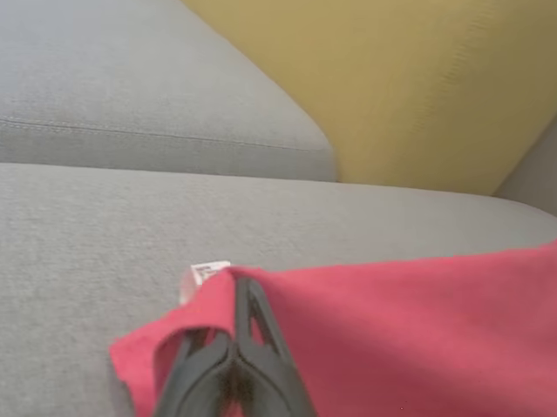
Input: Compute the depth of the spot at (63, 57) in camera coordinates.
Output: 52.0 cm
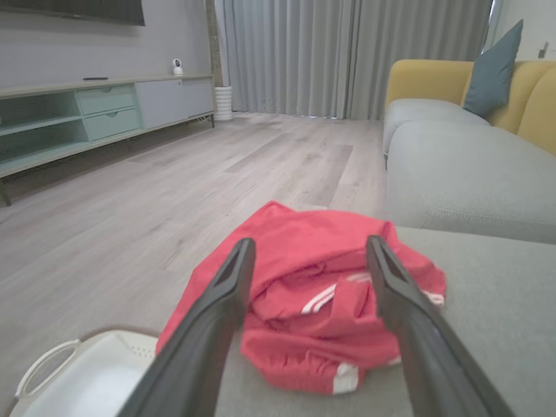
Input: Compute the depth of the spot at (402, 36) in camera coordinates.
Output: 311.3 cm
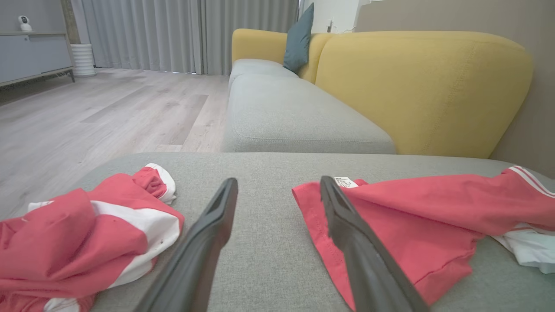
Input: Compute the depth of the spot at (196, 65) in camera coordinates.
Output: 329.4 cm
